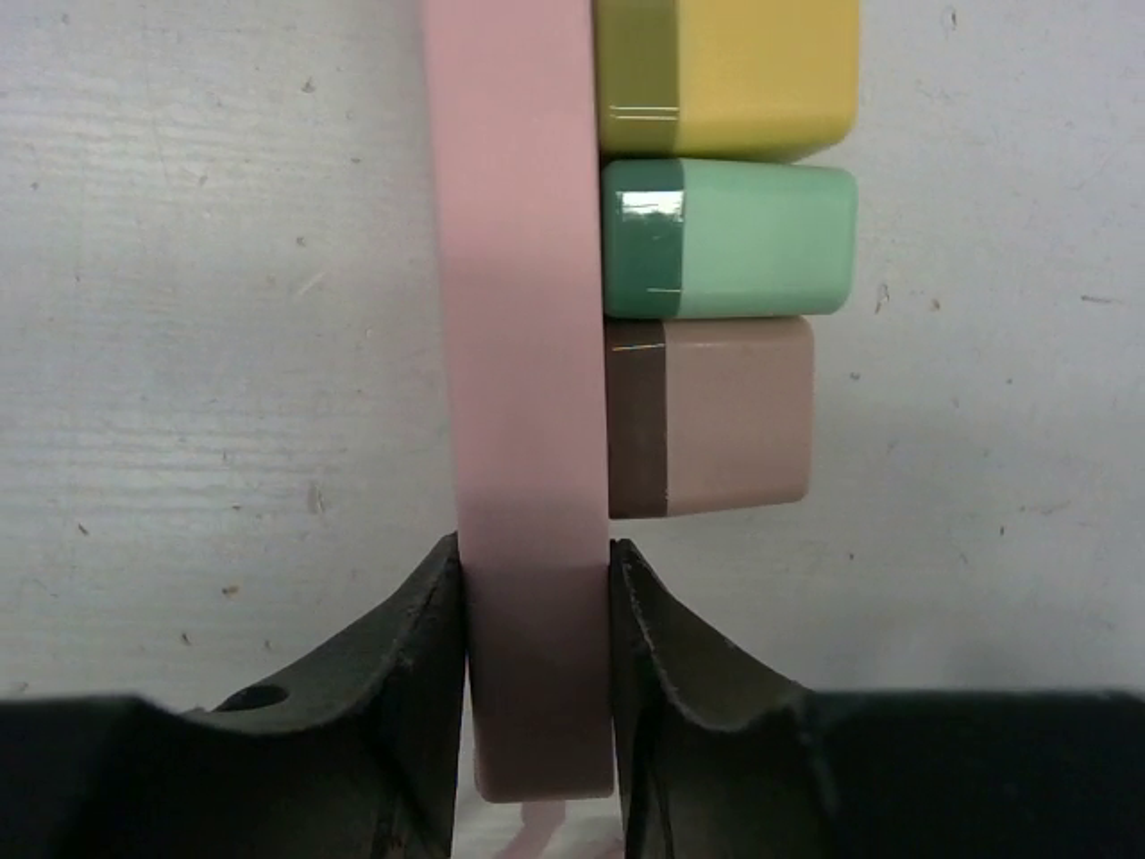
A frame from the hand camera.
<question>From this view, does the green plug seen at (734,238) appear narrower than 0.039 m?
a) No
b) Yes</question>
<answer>b)</answer>
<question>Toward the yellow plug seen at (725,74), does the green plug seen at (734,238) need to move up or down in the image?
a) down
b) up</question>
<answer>b)</answer>
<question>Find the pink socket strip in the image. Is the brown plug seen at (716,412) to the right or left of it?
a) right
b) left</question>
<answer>a)</answer>
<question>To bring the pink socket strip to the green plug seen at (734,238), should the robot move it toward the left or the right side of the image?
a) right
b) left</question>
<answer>a)</answer>
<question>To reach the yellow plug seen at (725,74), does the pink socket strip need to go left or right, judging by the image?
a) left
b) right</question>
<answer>b)</answer>
